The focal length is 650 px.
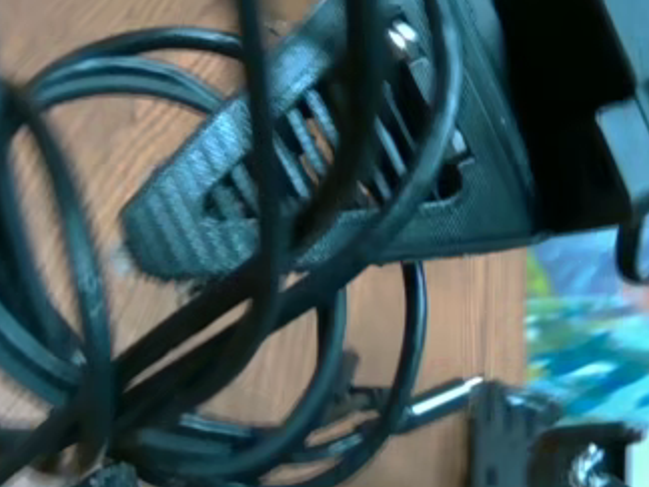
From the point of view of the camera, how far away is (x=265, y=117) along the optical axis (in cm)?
12.2

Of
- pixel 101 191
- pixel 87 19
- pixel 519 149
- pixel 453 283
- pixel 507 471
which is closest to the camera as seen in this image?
pixel 519 149

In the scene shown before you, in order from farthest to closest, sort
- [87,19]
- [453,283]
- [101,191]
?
[87,19]
[453,283]
[101,191]

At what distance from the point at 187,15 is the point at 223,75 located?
9.6 cm

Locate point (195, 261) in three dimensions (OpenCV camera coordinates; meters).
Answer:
(-0.024, 0.003, 0.124)

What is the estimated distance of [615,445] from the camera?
13.83 inches

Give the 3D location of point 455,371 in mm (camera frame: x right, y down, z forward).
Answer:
(118, 115, 573)

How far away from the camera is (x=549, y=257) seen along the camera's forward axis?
1022 mm

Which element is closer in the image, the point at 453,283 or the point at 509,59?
the point at 509,59

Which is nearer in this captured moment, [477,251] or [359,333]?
[477,251]

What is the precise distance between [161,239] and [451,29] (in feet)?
0.22

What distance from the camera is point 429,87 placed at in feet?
0.41

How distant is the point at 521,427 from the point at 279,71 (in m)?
0.47

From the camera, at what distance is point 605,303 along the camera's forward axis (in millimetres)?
1066

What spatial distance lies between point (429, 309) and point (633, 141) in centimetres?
51.1

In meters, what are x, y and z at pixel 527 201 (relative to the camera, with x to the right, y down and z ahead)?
(0.038, -0.008, 0.121)

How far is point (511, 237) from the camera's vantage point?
4.80 inches

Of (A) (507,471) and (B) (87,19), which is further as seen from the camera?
(B) (87,19)

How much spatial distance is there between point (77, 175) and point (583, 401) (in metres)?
1.11

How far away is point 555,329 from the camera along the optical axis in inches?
45.07

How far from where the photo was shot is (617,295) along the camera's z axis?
1.05 meters

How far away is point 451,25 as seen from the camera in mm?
120

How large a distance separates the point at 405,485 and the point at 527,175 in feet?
1.37
